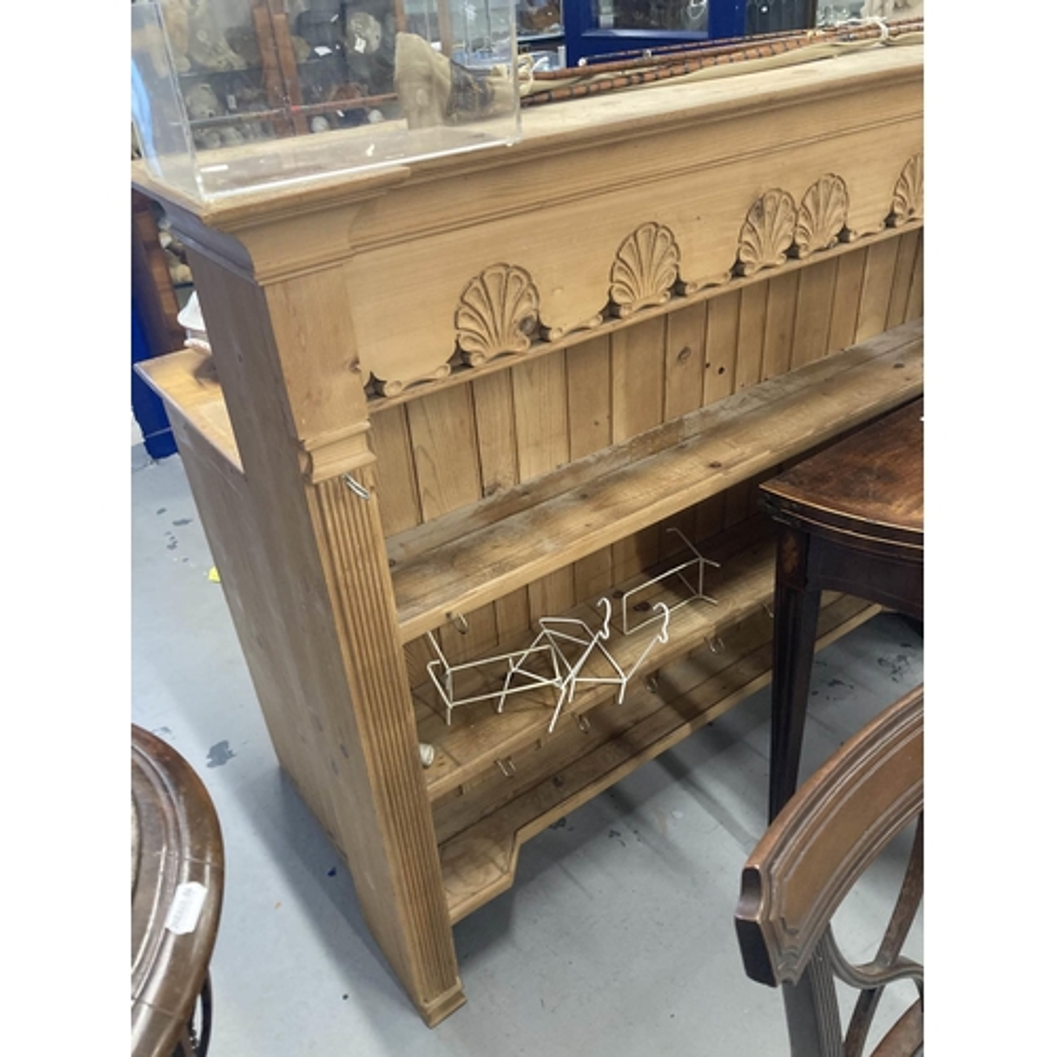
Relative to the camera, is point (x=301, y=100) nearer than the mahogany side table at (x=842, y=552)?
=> yes
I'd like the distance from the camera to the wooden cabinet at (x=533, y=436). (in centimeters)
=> It's 208.4 centimeters away.
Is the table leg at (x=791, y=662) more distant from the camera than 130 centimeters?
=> yes
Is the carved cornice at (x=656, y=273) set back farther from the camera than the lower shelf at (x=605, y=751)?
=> no
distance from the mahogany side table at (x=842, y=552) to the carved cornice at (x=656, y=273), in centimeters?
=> Roughly 51.9 centimeters.
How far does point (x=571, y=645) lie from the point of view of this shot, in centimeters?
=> Depth: 227.8 centimeters.
